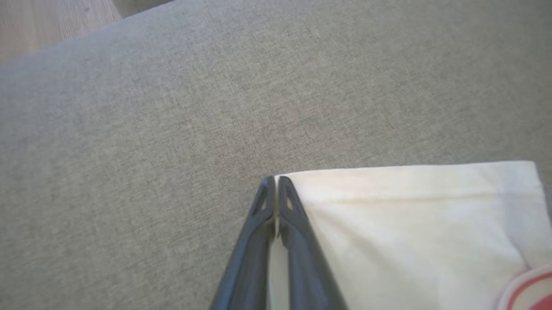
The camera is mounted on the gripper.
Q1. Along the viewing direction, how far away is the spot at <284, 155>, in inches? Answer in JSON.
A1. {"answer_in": 3.8}

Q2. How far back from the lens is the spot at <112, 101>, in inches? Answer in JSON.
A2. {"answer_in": 3.7}

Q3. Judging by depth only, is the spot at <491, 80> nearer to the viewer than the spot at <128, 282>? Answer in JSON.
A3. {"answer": false}

